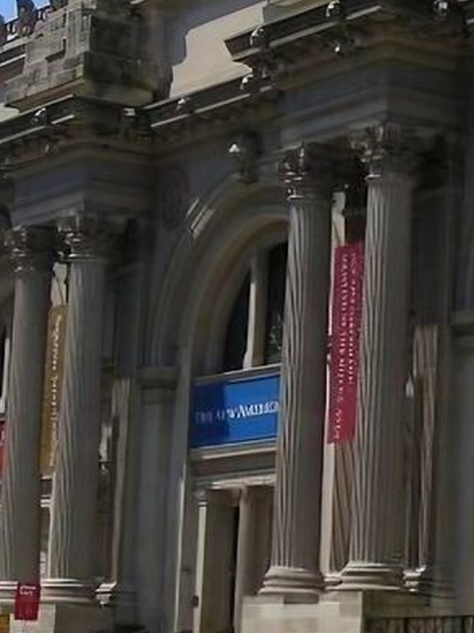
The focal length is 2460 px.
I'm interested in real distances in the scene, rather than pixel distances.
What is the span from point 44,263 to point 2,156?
9.15 ft

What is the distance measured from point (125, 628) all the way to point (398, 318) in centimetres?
1230

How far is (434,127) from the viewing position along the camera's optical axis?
46.5m

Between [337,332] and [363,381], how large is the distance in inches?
78.8

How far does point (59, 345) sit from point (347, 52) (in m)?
12.9

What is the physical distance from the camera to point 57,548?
5389 cm

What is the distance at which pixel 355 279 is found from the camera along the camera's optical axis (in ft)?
156

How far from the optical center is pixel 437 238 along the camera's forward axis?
4731 centimetres

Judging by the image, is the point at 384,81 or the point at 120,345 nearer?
the point at 384,81

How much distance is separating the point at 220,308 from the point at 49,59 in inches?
289

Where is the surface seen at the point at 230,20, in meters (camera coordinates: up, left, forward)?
(6.60, 0.14, 54.61)

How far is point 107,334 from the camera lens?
186 ft

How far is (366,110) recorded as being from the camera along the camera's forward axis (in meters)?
46.7

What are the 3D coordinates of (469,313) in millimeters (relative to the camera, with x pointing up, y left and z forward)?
(63, -4366, 46178)

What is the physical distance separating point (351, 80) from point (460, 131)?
7.55ft

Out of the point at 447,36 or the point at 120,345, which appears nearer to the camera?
the point at 447,36

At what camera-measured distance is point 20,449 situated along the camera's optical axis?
56.0m

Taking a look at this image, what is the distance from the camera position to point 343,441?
154ft

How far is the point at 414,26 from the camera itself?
4583 cm

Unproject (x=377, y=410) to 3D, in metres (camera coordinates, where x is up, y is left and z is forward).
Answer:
(-1.74, -2.61, 45.66)

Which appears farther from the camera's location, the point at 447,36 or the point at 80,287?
the point at 80,287
